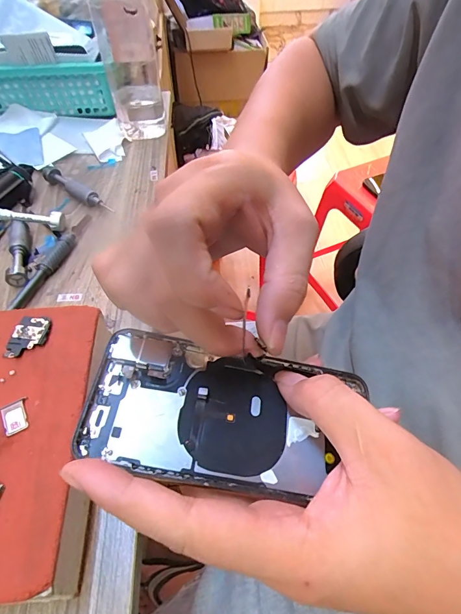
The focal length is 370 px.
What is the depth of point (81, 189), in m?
0.39
